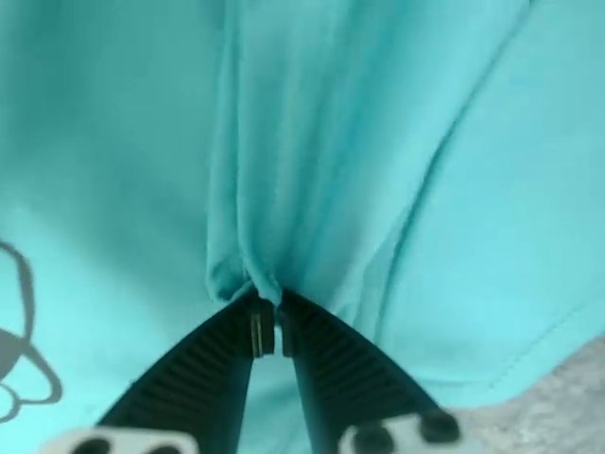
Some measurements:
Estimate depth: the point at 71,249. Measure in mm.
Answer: 110mm
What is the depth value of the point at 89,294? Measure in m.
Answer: 0.118m
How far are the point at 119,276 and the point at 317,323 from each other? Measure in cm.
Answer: 5.5cm
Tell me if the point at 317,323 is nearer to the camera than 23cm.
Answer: yes
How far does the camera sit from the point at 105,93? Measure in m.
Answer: 0.094m
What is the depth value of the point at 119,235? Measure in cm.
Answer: 11.0cm
